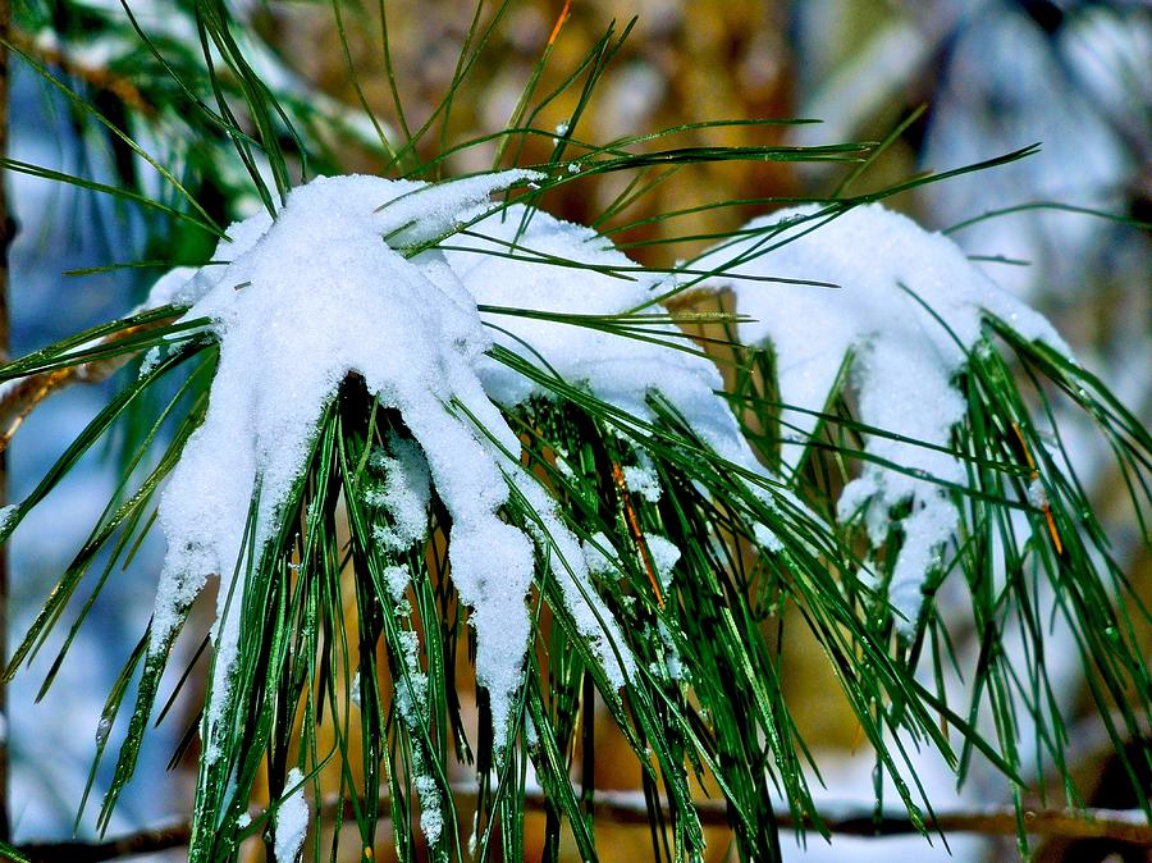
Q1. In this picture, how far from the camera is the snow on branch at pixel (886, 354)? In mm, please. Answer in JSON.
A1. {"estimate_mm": 350}

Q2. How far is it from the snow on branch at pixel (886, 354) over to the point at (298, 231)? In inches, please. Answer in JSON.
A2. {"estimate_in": 5.8}

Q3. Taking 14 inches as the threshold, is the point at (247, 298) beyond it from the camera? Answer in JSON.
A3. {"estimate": false}

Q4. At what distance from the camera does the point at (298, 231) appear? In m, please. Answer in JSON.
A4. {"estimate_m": 0.271}

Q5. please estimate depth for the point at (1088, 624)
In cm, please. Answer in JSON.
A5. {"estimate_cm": 32.7}

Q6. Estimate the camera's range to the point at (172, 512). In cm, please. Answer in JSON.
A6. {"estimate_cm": 26.8}

